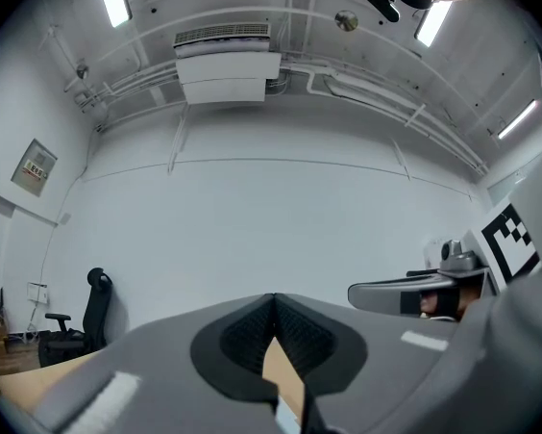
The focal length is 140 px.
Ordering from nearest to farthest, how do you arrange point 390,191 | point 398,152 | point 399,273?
point 399,273 → point 390,191 → point 398,152

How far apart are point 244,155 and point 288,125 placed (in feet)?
2.269

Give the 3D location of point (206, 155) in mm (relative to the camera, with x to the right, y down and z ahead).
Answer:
(-619, -591, 1276)

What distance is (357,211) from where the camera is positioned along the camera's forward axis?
3.785 ft

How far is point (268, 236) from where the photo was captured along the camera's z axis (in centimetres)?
102.6

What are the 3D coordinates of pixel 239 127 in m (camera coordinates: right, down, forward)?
(-0.350, -0.995, 1.464)

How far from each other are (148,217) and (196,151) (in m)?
0.764

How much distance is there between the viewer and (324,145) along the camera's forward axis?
1.429 m

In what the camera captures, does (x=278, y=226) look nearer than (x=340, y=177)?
Yes

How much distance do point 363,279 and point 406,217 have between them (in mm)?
889

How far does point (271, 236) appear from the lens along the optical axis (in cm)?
102.7

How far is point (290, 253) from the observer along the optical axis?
0.988 metres

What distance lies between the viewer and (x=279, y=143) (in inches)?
54.55

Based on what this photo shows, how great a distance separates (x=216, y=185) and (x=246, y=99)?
106.8 centimetres

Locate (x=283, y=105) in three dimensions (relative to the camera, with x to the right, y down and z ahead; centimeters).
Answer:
(16.4, -151.6, 169.7)

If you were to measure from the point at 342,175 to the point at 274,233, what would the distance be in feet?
2.893

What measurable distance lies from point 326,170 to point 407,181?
119.2 centimetres

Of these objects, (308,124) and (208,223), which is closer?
(208,223)

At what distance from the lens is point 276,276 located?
0.925 metres

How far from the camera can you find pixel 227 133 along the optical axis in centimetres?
142.0

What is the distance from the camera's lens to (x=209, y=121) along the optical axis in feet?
4.919

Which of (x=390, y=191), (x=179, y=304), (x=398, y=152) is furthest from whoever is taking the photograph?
(x=398, y=152)

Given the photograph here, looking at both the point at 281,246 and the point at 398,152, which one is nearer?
the point at 281,246
